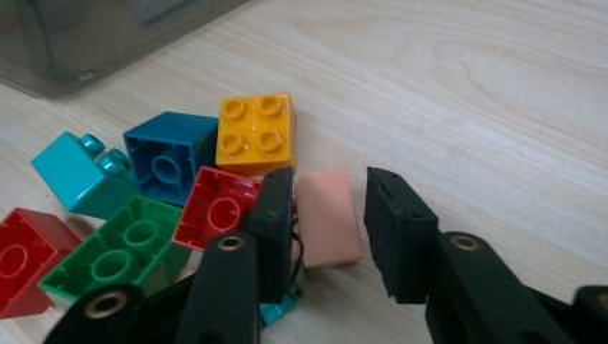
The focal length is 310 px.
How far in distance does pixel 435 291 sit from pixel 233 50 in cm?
15.4

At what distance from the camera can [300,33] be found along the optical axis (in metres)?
0.169

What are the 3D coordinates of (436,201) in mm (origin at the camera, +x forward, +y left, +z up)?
(132, -57, -12)

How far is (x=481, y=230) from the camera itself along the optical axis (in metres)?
0.126

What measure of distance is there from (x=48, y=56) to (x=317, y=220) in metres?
0.152

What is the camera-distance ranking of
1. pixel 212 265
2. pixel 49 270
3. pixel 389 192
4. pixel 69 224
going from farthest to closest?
pixel 69 224, pixel 49 270, pixel 389 192, pixel 212 265

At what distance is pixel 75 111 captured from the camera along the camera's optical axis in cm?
17.3

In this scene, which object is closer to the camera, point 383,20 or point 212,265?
point 212,265

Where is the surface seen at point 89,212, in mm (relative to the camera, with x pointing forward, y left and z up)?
(126, 87, -16)

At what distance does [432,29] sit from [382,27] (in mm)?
25

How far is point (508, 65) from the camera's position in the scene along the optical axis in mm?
147

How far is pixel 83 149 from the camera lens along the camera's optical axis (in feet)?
0.416

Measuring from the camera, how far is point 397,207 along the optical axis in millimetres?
76

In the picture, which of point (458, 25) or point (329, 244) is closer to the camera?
point (329, 244)

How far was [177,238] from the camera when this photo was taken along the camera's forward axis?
11.7cm

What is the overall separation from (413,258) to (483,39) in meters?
0.134

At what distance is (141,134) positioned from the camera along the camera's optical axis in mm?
125

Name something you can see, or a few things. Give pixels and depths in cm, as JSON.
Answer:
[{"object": "wooden table", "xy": [504, 86], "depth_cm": 14.4}, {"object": "yellow brick", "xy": [255, 132], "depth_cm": 13.1}, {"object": "salmon brick", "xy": [327, 215], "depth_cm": 9.4}]
